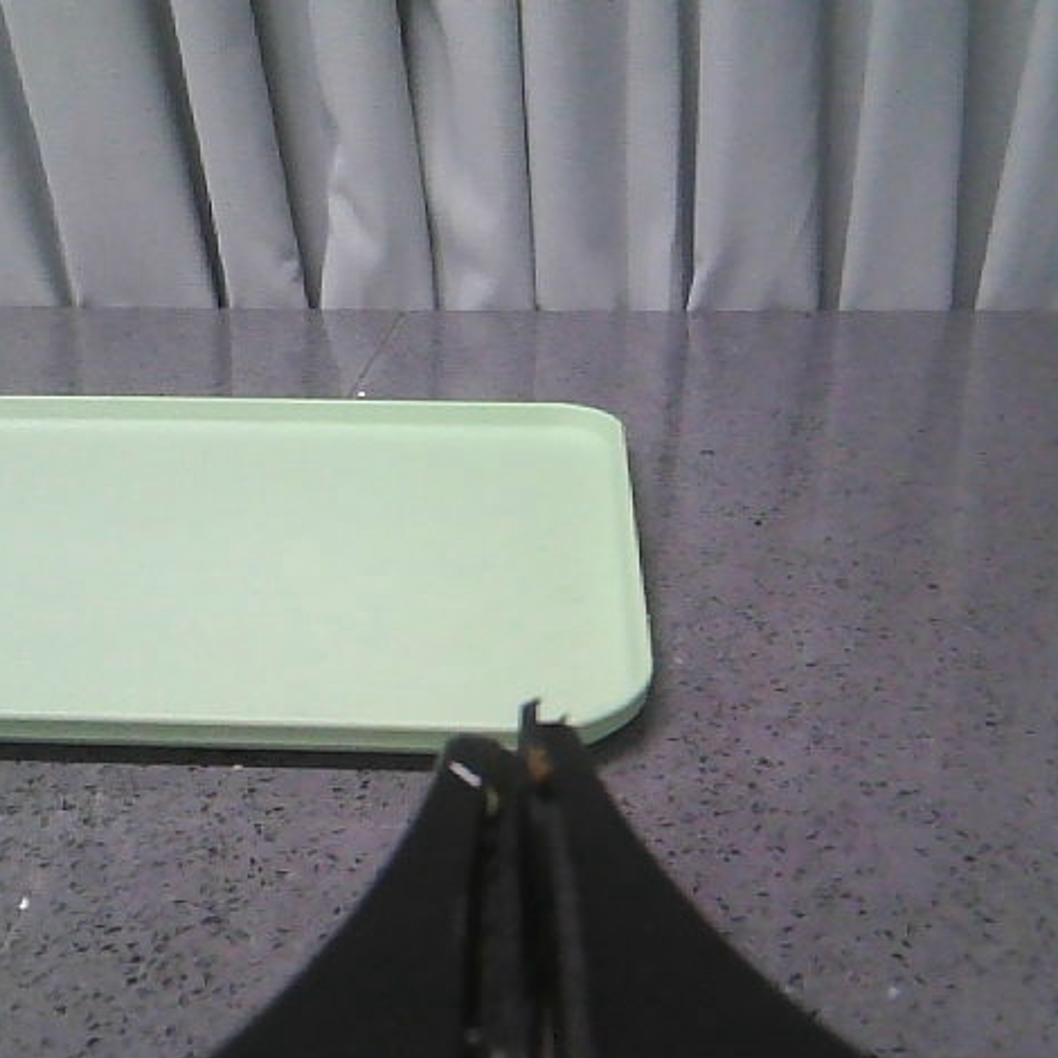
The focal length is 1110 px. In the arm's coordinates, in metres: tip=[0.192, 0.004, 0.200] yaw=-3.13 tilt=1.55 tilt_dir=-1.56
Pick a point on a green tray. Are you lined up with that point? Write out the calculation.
Green tray: at (210, 566)
Spot straight below the gripper: below the image
Gap right in the image ≈ -0.107 m
Gap up in the image ≈ 0.253 m
Image right, in the arm's axes = (cos(yaw), sin(yaw)) = (cos(-3.13), sin(-3.13)) = (-1.000, -0.012)
Image up, in the arm's axes = (-sin(yaw), cos(yaw)) = (0.012, -1.000)
Move = gap right × image right + gap up × image up = -0.107 × (-1.000, -0.012) + 0.253 × (0.012, -1.000) = (0.110, -0.252) m
Target = tip + move = (0.192, 0.004) + (0.110, -0.252) = (0.302, -0.248) m
Length of the move = √(0.110² + (-0.252)²) = 0.275 m
Lined up (within 0.02 m)? 0.275 ≥ 0.02, so no
